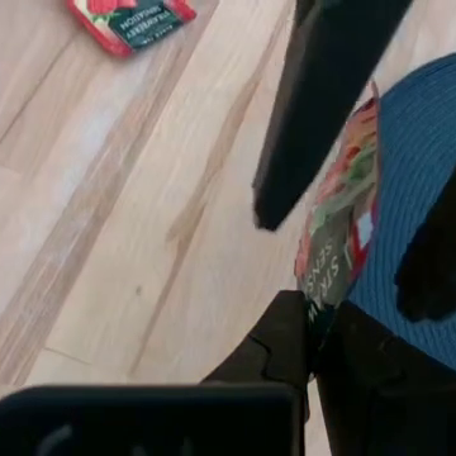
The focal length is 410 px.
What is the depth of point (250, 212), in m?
0.24
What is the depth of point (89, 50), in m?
0.25
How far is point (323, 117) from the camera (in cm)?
6.6
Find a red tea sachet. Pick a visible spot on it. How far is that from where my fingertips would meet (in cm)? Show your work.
Where the fingertips would meet: at (306, 300), depth ≈ 10.9 cm
Red tea sachet: at (342, 217), depth ≈ 8.0 cm
Forward = object depth - fingertip depth = 8.0 - 10.9 = -2.9 cm
Right of the fingertips ≈ 0.4 cm
Down from the fingertips ≈ -2.1 cm
Distance = √(forward² + right² + down²) = √((-2.9)² + 0.4² + (-2.1)²) = 3.6 cm
